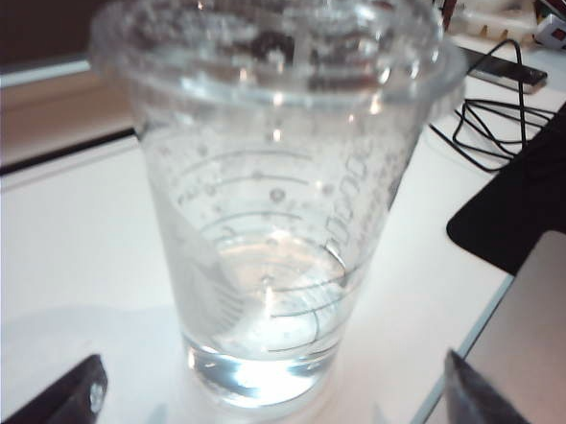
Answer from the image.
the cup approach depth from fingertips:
31 mm
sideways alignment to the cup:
left: 7 mm
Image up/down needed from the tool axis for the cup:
up
